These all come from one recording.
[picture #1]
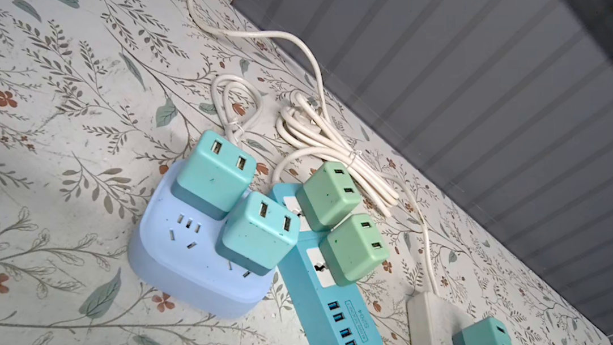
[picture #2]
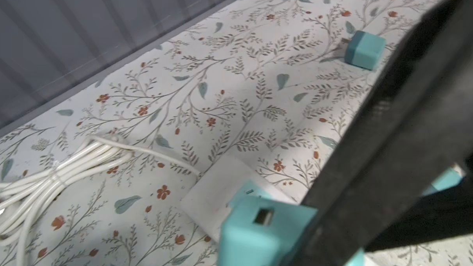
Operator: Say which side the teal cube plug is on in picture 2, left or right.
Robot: right
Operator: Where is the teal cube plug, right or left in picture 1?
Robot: left
